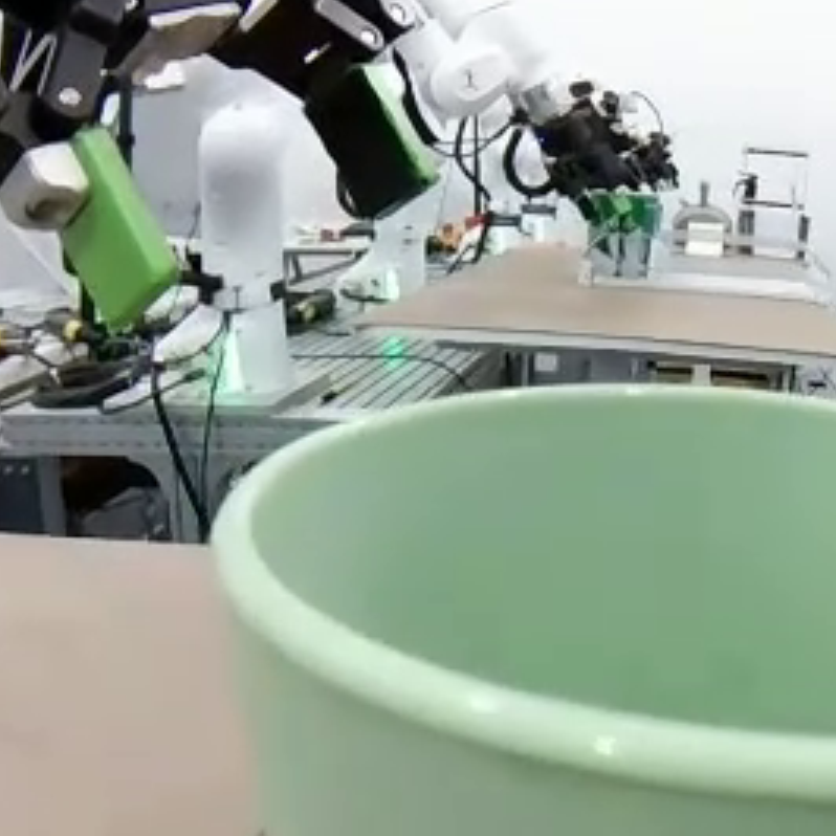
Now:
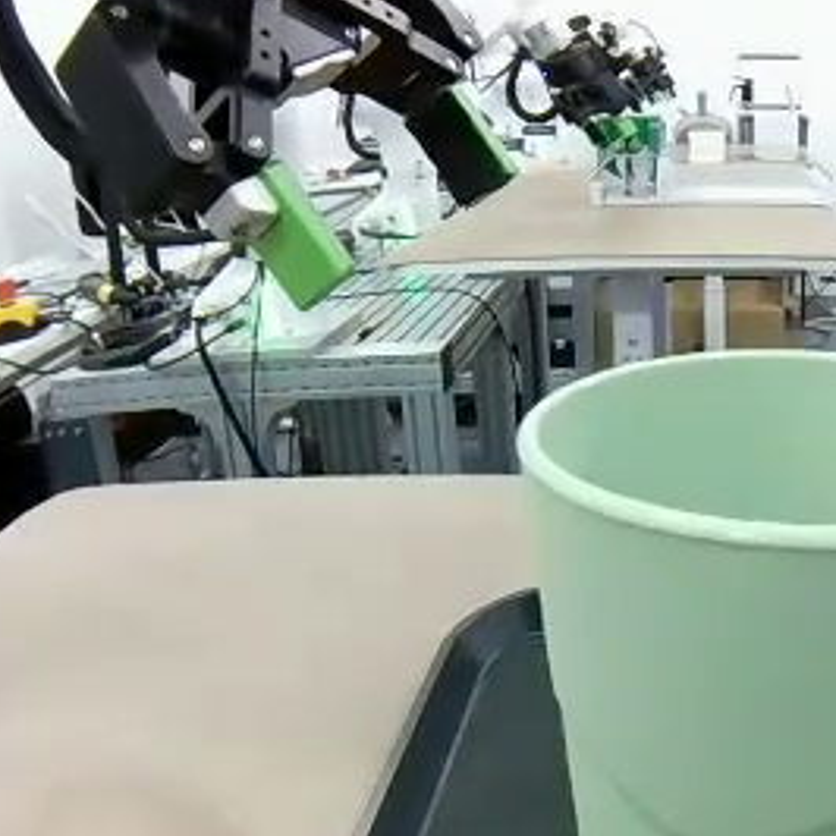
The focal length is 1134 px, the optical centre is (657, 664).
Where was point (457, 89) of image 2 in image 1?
[371, 70]
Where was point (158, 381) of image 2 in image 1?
[111, 426]
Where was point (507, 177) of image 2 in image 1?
[421, 188]
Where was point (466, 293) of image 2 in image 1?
[441, 364]
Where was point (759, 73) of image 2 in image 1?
[764, 169]
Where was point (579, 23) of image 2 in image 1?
[581, 89]
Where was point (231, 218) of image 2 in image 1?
[25, 194]
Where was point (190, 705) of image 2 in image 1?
[1, 818]
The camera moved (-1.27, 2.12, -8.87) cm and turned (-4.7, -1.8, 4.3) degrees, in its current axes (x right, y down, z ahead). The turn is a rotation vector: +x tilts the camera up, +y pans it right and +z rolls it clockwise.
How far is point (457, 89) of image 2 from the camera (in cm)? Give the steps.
In image 1: (371, 70)
Lens distortion: too large to triangulate
Depth ≈ 33.9 cm
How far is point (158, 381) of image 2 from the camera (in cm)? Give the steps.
In image 1: (111, 426)
Lens distortion: too large to triangulate
Depth ≈ 142.6 cm
